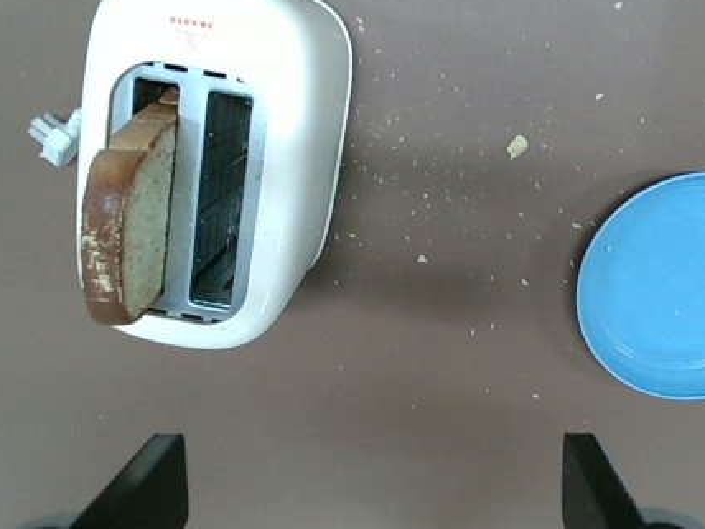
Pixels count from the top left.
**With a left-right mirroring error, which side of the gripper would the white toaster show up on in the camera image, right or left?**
right

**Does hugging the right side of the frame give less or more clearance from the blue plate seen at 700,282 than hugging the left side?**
less

